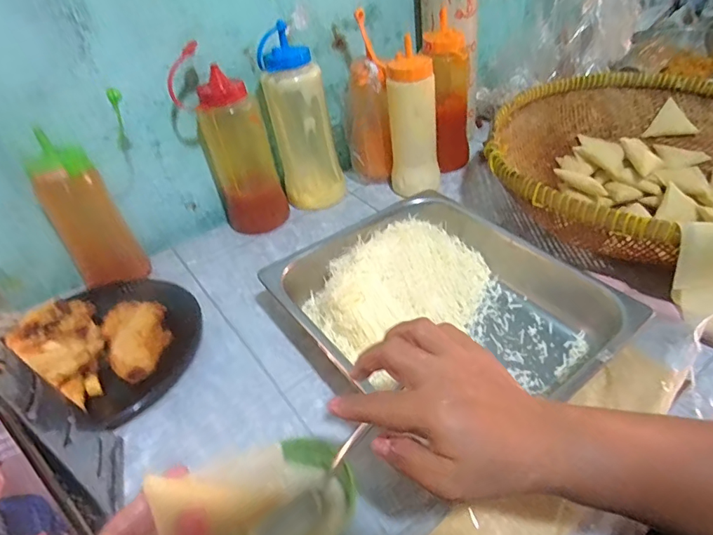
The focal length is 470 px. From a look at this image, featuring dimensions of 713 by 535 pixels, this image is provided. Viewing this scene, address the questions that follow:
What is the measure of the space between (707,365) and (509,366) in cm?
18.7

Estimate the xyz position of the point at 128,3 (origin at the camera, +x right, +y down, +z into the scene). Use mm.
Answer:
(-251, -292, 546)

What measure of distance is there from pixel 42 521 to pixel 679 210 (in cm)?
71.9

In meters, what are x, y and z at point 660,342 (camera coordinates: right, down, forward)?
(0.284, 0.070, 0.416)

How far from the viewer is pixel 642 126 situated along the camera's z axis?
0.748 metres

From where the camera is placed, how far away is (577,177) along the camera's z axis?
638 millimetres

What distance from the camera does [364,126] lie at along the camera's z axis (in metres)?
0.710

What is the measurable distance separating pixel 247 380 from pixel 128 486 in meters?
0.131

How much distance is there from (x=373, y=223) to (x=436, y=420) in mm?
365

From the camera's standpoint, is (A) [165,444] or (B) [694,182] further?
(B) [694,182]

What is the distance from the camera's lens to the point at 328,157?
703mm

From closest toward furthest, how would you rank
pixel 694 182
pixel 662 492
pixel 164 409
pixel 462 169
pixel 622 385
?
1. pixel 662 492
2. pixel 622 385
3. pixel 164 409
4. pixel 694 182
5. pixel 462 169

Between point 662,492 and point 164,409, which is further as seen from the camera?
point 164,409

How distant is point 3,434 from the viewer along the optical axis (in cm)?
31.6

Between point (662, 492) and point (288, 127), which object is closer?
point (662, 492)

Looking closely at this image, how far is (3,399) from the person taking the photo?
0.321 metres

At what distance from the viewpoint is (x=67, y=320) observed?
0.552 m

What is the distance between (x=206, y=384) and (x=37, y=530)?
0.181m

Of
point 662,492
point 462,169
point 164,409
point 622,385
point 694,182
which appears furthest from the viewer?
point 462,169

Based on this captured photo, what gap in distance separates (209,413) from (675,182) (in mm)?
632

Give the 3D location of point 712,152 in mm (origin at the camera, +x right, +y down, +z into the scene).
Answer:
(549, -178, 679)

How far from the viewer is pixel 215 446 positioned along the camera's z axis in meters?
0.438

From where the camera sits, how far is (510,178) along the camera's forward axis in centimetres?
54.9
